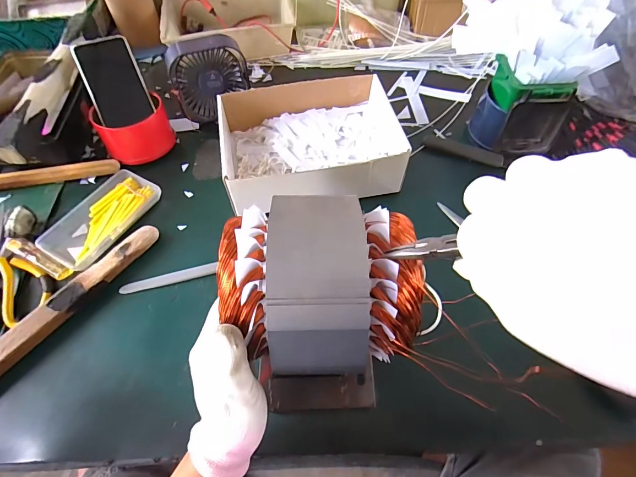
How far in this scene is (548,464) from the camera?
19.18 inches

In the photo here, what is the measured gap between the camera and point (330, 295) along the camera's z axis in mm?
240

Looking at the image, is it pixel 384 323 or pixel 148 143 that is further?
pixel 148 143

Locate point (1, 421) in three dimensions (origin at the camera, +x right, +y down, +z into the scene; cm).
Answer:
(-33.4, 19.3, 36.9)

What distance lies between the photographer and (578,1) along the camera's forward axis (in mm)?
424

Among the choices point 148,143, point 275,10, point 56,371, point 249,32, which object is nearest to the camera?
point 56,371

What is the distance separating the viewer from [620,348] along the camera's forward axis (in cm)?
14.3

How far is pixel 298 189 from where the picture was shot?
454 millimetres

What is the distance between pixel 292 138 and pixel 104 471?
0.541 m

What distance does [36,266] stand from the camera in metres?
0.447

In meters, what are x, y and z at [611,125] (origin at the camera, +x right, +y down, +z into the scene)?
(0.447, -0.173, 0.547)

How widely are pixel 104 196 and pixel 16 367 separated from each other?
0.236 metres

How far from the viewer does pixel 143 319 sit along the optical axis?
1.367 feet

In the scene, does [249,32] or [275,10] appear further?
[275,10]

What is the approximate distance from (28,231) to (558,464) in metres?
0.787

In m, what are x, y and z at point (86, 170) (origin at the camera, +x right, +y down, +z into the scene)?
(-0.353, -0.103, 0.538)

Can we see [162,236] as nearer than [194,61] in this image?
Yes

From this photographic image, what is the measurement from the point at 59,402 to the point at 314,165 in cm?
41.1

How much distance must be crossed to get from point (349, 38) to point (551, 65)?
389 mm

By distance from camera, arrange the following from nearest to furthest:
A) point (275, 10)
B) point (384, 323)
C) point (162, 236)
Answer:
point (384, 323)
point (162, 236)
point (275, 10)

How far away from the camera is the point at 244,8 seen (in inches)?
29.74

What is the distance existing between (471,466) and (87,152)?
0.777 meters

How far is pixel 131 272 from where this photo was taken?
0.462 meters
